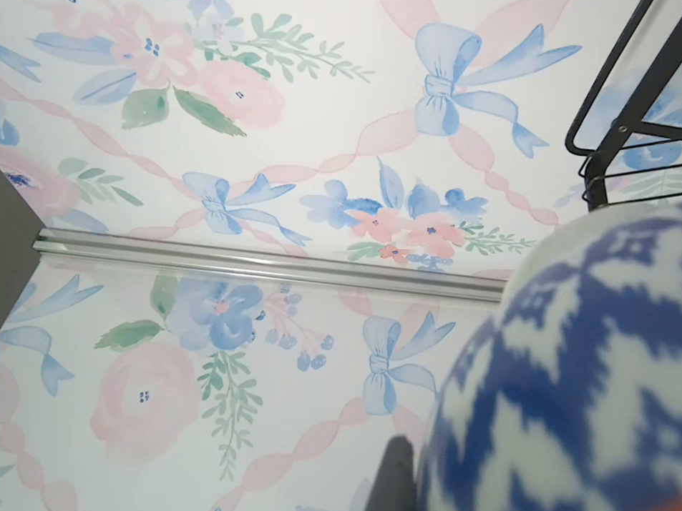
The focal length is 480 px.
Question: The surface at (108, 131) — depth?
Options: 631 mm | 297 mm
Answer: 631 mm

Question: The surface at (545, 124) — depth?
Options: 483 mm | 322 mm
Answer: 483 mm

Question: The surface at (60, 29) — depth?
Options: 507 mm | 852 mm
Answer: 507 mm

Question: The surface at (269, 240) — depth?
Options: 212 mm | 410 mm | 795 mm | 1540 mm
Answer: 795 mm

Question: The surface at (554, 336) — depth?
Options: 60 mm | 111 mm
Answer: 60 mm

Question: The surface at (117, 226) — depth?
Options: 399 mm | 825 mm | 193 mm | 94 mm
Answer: 825 mm

